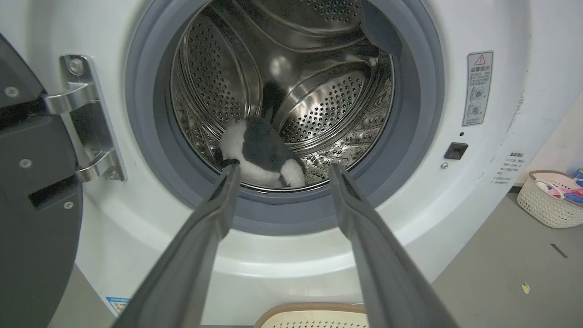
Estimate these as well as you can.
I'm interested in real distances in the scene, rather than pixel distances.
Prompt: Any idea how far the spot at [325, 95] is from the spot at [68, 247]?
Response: 587 mm

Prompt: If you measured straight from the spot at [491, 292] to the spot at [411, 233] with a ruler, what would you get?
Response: 582 mm

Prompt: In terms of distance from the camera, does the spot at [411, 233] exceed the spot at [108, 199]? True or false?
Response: true

